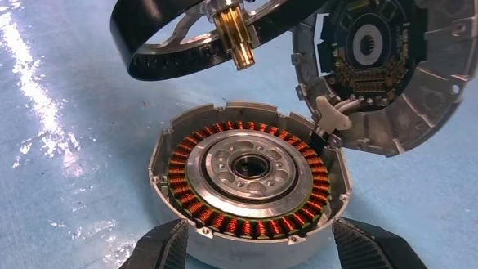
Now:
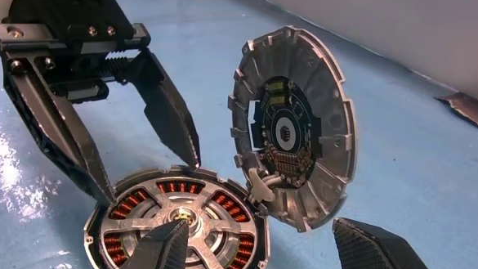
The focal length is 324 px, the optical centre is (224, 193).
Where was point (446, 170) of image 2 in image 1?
out of view
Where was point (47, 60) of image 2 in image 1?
out of view
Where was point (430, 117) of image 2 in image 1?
out of view
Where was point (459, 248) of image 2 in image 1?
out of view
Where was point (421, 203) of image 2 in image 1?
out of view
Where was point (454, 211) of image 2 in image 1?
out of view
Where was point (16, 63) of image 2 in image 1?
out of view
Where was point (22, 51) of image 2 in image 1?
out of view
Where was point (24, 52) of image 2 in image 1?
out of view
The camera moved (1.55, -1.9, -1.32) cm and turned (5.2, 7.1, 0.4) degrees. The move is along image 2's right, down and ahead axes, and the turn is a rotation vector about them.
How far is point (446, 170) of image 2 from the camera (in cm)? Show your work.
Same point in image 1: out of view, so can't triangulate
Depth by eye ≈ 32.9 cm
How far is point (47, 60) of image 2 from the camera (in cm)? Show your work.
Same point in image 1: out of view, so can't triangulate
Depth by eye ≈ 15.1 cm
